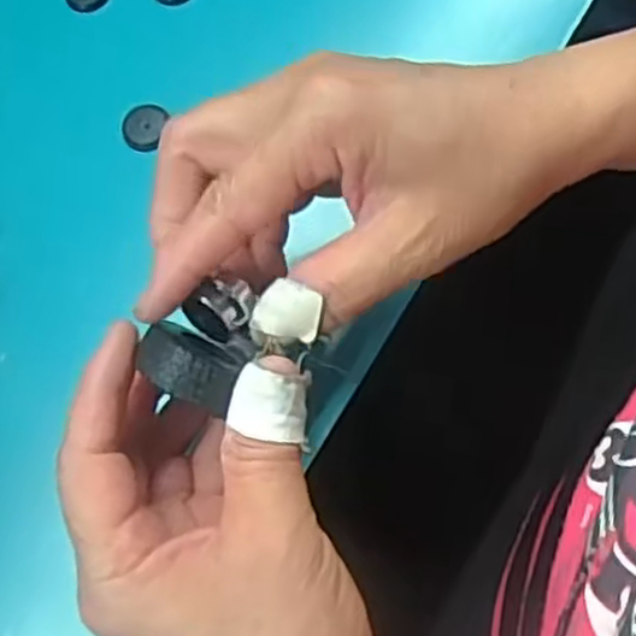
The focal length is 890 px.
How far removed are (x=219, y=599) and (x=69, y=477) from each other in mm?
56

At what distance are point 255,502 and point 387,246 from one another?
8.2cm

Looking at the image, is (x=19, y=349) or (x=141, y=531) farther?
(x=19, y=349)

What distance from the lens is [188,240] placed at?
26.1cm

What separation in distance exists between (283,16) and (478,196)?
17.8cm

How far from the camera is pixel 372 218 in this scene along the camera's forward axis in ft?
0.85

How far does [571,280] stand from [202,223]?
1.032 feet

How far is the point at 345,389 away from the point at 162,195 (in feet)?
0.36

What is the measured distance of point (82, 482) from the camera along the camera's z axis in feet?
0.85

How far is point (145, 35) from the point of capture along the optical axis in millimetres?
403

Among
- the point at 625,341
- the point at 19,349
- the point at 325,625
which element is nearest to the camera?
the point at 325,625

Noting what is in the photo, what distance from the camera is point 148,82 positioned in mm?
395

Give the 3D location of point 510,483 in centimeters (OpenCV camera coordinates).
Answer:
(11.5, 9.8, 52.6)

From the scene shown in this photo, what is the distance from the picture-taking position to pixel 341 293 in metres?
0.26

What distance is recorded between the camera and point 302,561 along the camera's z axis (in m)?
0.25

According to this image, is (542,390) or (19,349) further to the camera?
(542,390)

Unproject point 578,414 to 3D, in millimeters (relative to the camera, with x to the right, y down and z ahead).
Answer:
(156, 58, 524)

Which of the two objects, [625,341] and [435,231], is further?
[625,341]

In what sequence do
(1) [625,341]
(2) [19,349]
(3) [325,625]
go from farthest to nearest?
(1) [625,341], (2) [19,349], (3) [325,625]

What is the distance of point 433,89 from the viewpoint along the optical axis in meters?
0.25

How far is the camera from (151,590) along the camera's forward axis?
24.9 centimetres

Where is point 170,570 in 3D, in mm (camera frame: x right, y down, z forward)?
(-41, 70, 252)

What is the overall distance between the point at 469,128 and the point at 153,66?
0.20 metres
